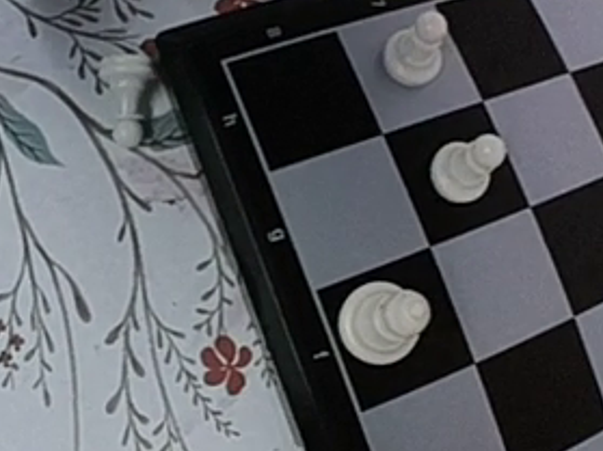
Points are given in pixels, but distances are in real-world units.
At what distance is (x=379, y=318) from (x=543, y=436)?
57mm

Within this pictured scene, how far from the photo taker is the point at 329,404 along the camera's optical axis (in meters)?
0.17

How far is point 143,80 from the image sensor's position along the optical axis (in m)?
0.20

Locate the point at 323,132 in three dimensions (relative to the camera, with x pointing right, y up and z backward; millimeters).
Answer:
(6, 24, -187)

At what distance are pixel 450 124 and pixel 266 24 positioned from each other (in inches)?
2.19

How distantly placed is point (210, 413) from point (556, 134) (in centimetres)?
12.0

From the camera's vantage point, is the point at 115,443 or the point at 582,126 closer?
the point at 115,443

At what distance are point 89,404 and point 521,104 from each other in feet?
0.46

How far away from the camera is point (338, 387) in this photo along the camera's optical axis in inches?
6.83

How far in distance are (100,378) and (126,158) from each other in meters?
0.06

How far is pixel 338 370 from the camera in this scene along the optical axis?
174 millimetres

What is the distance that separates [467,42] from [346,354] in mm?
93

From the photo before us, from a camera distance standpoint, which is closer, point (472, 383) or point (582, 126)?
point (472, 383)

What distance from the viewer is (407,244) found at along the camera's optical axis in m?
0.18

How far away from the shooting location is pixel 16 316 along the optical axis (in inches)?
7.12

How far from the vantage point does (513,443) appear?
177 millimetres

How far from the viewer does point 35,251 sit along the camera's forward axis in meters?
0.18

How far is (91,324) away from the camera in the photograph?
0.18 metres

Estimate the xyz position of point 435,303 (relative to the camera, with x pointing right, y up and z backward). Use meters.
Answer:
(0.034, -0.019, -0.182)

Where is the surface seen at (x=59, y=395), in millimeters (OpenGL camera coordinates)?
(-61, -44, -178)
